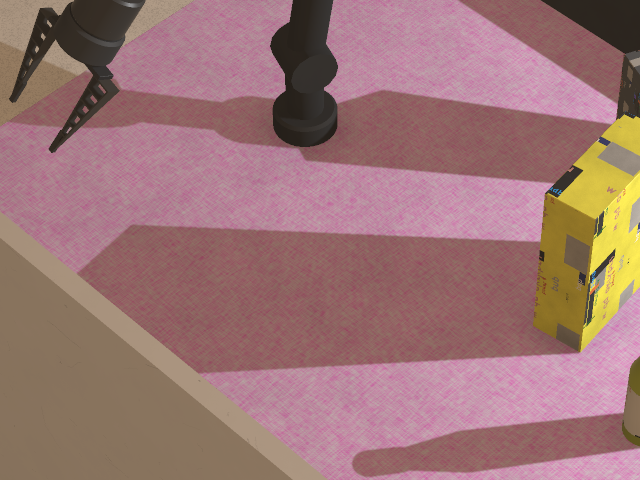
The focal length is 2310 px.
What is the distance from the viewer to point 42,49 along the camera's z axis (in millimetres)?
2705

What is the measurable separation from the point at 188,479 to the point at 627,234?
31.22 inches

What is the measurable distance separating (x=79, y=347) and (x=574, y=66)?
3.787ft

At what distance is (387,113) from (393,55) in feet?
0.352

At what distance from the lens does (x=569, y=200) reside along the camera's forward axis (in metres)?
2.533

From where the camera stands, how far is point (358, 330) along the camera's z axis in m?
2.710

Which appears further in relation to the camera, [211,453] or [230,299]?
[230,299]

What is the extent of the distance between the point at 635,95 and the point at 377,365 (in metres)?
0.452

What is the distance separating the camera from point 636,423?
256.7 cm

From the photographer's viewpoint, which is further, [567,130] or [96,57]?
[567,130]

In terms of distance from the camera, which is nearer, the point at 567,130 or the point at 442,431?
the point at 442,431

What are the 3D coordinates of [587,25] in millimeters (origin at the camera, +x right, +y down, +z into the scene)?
(384, -308, 3324)

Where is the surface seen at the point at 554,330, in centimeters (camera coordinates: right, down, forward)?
(27.2, 10.5, 268.8)

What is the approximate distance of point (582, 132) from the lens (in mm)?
2922

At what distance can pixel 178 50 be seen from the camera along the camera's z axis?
3.031m

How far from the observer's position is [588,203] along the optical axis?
2.529 m

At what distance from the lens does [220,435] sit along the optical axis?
191.2 cm

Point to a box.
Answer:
(591, 238)
